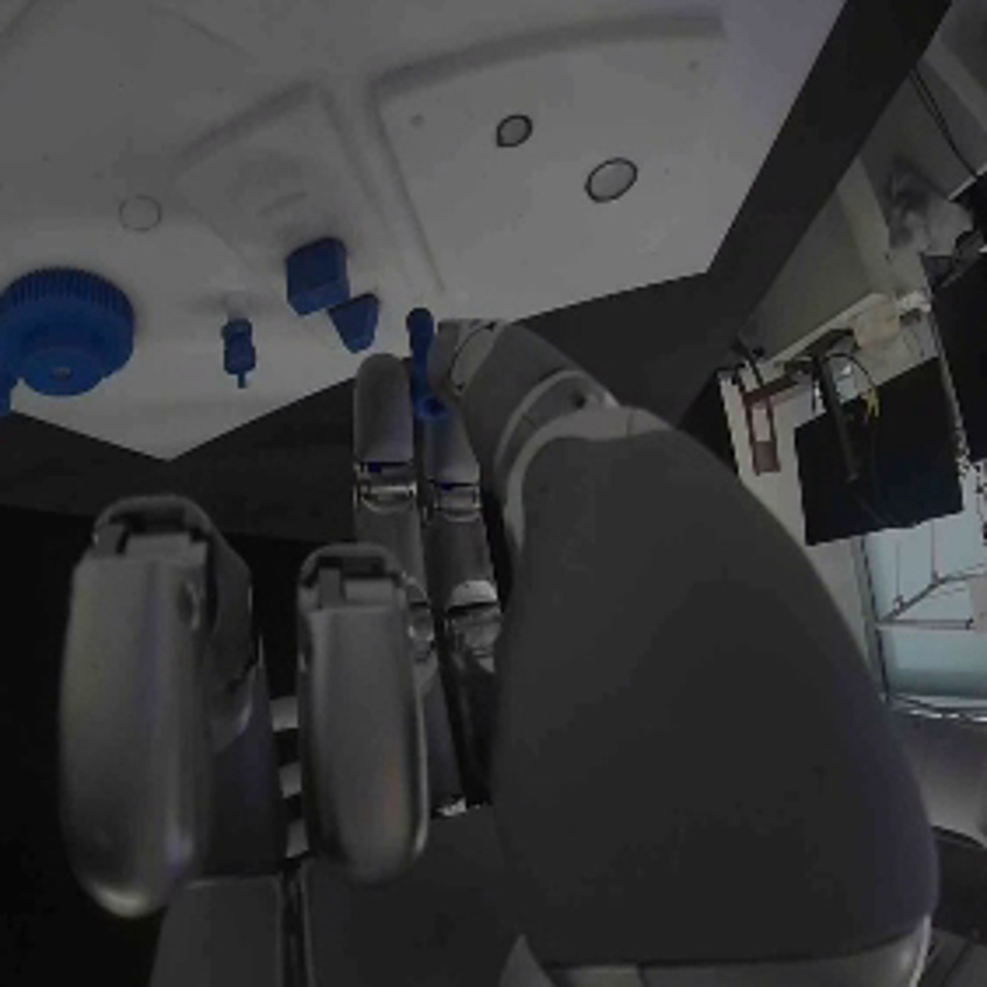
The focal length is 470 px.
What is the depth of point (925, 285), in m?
0.97
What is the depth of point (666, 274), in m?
0.26
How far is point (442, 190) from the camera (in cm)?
15.2
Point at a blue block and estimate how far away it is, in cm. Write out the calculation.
Location: (316, 281)
Endpoints: (318, 243), (318, 309)
Apparent size = 309 - 243 = 66 px
Physical size ≈ 2.0 cm
Distance = focal length × physical size / apparent size = 470 × 2.0 / 66 = 14.2 cm
